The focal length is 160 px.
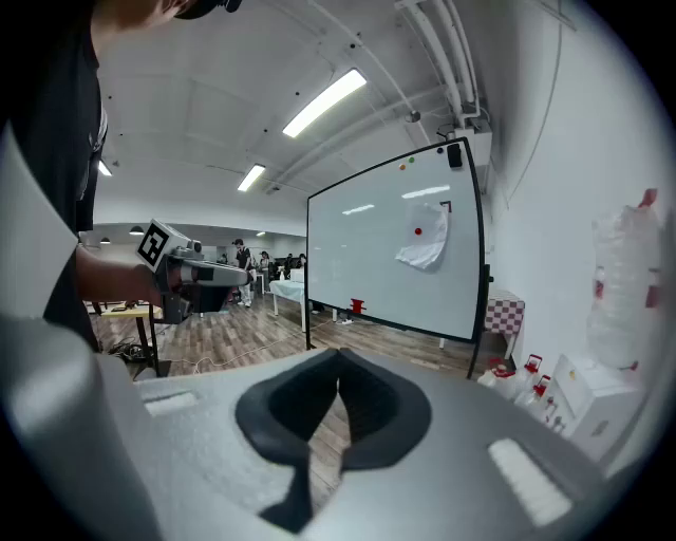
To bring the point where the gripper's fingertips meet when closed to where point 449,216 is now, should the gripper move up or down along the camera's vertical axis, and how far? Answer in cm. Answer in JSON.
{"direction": "up", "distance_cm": 28.2}

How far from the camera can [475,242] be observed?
1.714 feet

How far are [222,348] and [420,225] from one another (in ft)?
8.746

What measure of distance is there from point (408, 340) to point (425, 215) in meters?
2.180

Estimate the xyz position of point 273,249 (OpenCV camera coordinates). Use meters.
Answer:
(-2.364, -0.681, 5.456)

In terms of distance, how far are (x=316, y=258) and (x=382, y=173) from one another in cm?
78.4

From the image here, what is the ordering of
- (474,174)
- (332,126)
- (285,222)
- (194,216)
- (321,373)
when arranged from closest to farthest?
(321,373), (474,174), (332,126), (194,216), (285,222)

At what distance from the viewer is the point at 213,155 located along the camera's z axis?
2697 millimetres

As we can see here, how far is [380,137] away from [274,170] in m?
2.868

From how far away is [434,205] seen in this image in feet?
2.062

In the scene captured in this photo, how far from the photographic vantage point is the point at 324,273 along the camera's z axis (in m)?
1.205

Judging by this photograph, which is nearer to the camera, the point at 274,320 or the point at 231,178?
the point at 274,320

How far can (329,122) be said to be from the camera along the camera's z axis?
7.546ft

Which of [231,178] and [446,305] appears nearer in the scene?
[446,305]

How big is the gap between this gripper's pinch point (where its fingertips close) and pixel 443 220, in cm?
72.1

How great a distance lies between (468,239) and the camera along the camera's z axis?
0.543m

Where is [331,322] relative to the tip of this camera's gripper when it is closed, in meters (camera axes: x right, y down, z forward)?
(-0.148, 1.021, 2.965)

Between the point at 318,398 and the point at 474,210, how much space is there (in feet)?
2.564

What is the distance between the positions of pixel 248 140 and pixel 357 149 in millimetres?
2351

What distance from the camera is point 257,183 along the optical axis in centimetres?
423.0

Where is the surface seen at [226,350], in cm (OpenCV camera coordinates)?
(-153.7, 111.6, 177.8)

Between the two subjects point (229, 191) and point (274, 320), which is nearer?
point (274, 320)

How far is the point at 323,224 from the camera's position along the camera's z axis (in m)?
1.204

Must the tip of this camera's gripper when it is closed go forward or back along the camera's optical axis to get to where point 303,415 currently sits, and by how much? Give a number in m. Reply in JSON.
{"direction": "back", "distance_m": 0.036}

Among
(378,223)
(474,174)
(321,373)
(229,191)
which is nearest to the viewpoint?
(321,373)

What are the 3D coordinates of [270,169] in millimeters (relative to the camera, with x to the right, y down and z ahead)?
(-1837, -2684, 3713)

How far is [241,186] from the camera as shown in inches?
122.33
